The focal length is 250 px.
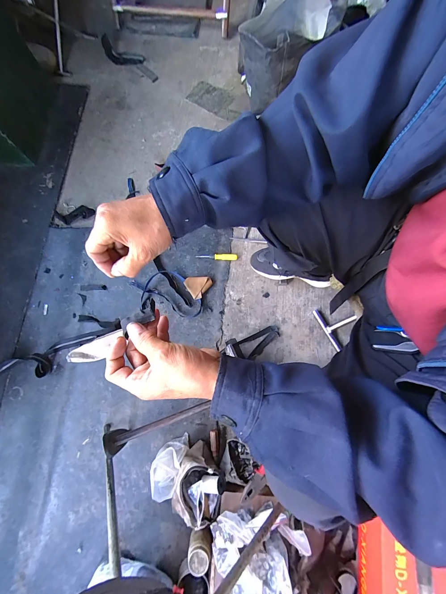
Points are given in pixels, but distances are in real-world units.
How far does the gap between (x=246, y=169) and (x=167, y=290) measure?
55.4 cm

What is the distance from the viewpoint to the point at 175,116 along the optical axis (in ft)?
2.947

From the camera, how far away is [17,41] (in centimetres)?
68.3

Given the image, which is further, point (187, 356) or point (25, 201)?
point (25, 201)

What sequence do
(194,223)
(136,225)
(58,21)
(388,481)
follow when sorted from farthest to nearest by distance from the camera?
(58,21) > (194,223) > (136,225) > (388,481)

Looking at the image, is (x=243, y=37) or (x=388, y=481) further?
(x=243, y=37)

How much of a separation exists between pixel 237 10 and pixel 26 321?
1172 millimetres

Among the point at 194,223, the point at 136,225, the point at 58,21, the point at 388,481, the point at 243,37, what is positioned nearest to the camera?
the point at 388,481

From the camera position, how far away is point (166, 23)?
76.7 cm

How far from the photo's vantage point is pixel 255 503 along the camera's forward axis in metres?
0.568

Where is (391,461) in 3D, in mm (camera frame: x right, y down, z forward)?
(148, 145, 220)

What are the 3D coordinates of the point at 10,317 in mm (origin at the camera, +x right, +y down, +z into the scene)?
(-634, 62, 749)

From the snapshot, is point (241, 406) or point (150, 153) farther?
point (150, 153)

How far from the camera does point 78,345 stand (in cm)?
73.7

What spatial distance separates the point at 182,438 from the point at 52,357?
0.443 metres

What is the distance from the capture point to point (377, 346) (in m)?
0.376

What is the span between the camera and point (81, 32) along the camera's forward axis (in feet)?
2.465

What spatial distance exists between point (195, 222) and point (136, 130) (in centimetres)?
81.8

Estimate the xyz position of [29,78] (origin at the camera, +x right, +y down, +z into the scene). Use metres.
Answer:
(-0.578, -0.651, 0.748)

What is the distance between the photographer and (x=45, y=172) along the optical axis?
849 mm

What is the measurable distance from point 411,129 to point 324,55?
128 millimetres

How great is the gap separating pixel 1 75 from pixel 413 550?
1.196 metres

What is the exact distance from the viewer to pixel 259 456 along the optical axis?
264mm
